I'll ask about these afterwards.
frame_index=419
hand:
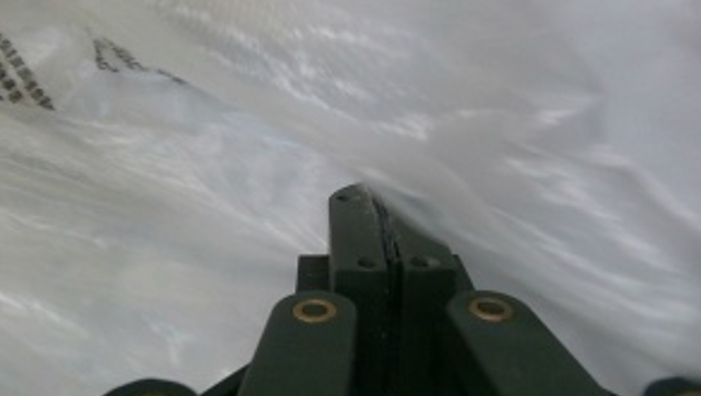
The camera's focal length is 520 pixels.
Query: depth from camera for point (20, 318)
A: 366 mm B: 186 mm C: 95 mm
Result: C: 95 mm
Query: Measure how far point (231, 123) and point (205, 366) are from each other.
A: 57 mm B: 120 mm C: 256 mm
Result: A: 57 mm
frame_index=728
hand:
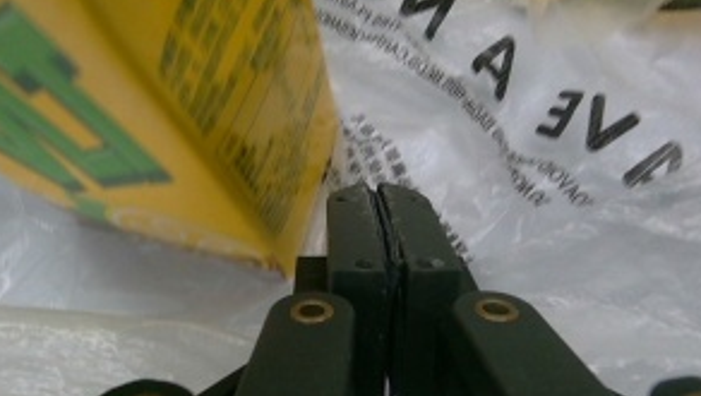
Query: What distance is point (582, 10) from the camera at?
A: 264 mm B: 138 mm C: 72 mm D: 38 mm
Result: B: 138 mm
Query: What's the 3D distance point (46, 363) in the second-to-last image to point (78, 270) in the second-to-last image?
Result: 18 mm
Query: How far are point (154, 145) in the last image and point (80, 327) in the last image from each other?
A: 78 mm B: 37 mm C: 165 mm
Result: A: 78 mm
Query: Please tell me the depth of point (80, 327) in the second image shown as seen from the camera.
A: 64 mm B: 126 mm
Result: B: 126 mm
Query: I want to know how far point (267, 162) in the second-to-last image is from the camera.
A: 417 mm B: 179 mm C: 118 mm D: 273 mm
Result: C: 118 mm
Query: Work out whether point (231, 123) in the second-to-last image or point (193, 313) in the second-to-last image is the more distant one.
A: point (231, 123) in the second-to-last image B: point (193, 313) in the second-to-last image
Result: A: point (231, 123) in the second-to-last image
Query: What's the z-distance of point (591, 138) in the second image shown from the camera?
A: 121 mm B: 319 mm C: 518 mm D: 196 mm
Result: A: 121 mm
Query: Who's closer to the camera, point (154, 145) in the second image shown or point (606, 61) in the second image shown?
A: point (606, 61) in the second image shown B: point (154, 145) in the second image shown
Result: B: point (154, 145) in the second image shown
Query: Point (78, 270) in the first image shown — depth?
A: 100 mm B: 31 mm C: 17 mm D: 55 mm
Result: A: 100 mm
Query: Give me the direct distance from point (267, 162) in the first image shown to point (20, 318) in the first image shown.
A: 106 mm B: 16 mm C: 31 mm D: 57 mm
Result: D: 57 mm
